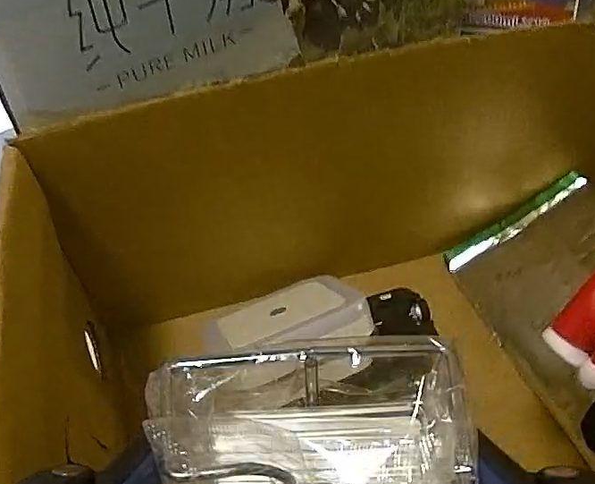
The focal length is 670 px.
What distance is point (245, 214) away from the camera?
0.277 m

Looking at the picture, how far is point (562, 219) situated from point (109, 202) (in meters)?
0.200

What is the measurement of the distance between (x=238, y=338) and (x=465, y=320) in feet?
0.374

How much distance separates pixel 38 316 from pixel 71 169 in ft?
0.199

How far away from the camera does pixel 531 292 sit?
284mm

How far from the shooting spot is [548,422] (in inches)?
10.47

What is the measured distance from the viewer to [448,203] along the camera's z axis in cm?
30.4

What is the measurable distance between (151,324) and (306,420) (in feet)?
0.639

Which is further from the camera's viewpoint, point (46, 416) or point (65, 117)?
point (65, 117)

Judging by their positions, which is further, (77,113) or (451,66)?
(77,113)

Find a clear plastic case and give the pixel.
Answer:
(312, 471)

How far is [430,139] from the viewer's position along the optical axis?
0.271 m

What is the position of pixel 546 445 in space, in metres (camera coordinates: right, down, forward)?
(0.105, 0.086, 0.259)

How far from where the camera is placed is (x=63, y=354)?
21.9 centimetres

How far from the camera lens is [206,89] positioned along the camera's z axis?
0.229 meters

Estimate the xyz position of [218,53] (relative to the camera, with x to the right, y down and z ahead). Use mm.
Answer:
(-39, -94, 320)

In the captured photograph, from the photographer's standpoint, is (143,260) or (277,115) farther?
(143,260)

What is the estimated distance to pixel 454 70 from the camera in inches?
9.73
